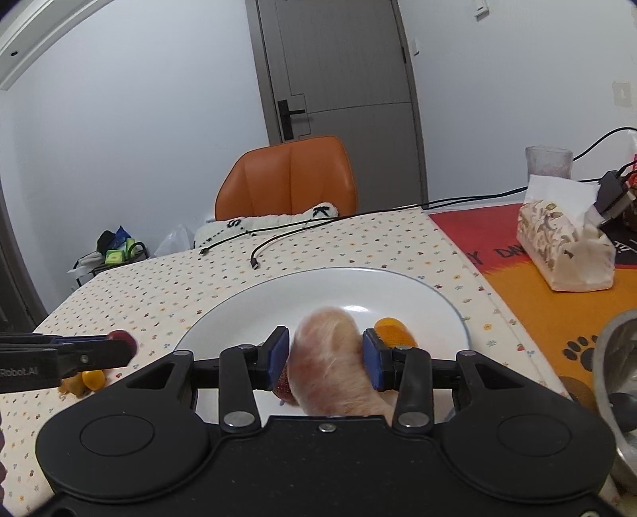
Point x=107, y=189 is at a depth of 157 cm.
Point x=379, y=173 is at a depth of 167 cm.
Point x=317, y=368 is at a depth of 11 cm.
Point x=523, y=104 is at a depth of 66 cm.
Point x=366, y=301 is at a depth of 25 cm.
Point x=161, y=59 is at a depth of 127 cm.
